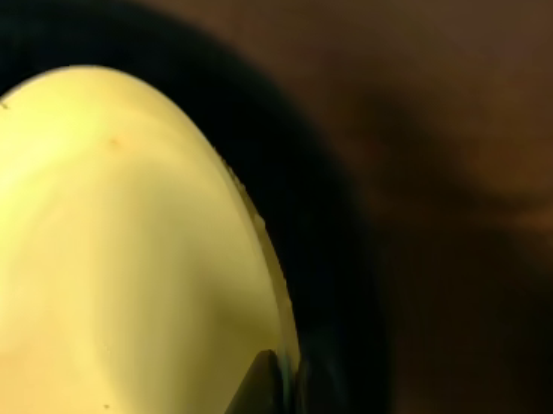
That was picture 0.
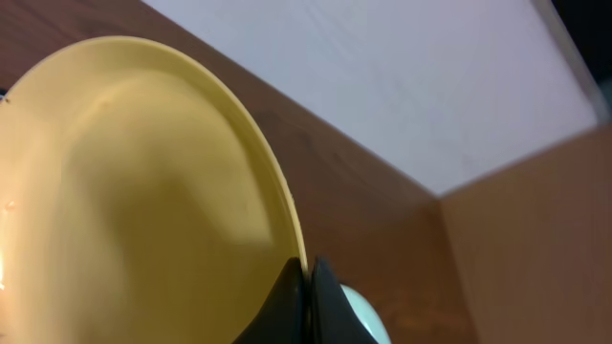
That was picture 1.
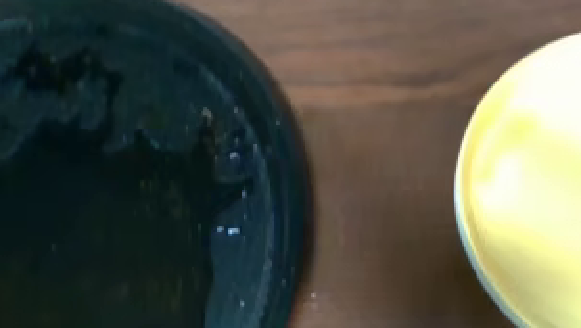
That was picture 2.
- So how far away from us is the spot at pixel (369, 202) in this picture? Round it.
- 33 cm
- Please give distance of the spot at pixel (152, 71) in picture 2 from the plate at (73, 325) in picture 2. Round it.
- 16 cm
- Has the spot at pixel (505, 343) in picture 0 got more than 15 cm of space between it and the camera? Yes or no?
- yes
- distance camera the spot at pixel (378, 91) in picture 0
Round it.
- 25 cm
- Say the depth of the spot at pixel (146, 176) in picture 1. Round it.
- 13 cm
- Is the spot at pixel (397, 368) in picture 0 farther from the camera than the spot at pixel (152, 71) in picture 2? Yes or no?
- no
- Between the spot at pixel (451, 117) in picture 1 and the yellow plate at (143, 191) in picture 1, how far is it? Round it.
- 62 cm
